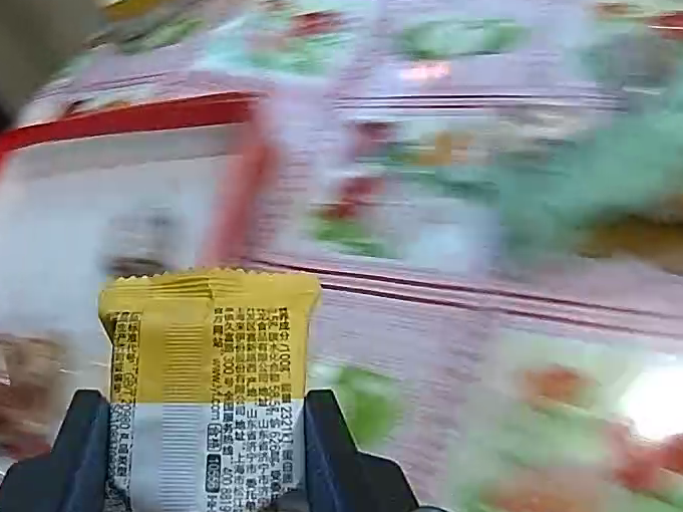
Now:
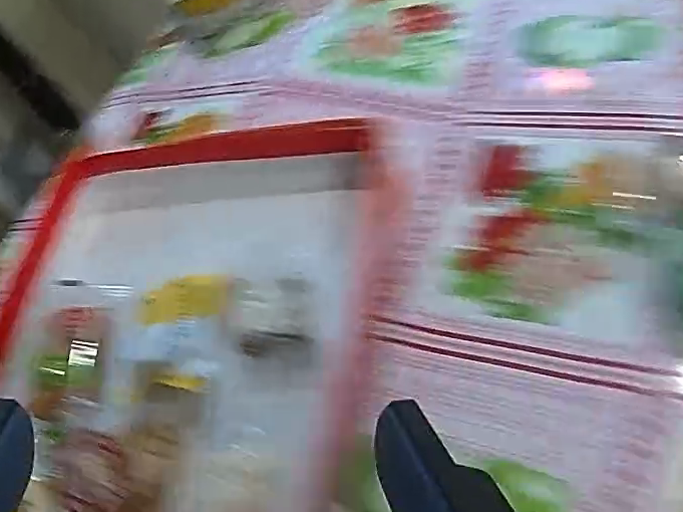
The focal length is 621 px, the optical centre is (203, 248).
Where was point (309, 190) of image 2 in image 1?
[194, 156]
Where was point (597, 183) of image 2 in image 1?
[449, 149]
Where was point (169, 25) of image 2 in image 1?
[99, 31]
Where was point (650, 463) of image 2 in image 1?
[478, 365]
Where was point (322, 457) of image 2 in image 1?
hidden
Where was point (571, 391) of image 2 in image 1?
[408, 309]
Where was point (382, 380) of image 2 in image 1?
hidden
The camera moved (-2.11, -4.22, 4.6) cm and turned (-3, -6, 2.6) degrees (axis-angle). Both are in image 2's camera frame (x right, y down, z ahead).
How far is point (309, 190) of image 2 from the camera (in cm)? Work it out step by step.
In image 1: (194, 156)
Lens distortion: small
With the camera's turn undone = (194, 156) rotated by (3, 6, -2.6) degrees = (254, 121)
Parallax in y = 121 - 190 = -69 px
Pixels from centre = 121 - 248 = -127 px
Depth = (focal length * move down - pixels from centre * move ahead) / parallax = (621 * (-4.22) - (-127) * 4.6) / (-69) = (-2620.62 - (-584.2)) / (-69) = -2036.42 / (-69) = 29.5 cm
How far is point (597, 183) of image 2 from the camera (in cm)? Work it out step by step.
In image 1: (449, 149)
Lens distortion: too large to triangulate
Depth by eye ≈ 22.6 cm
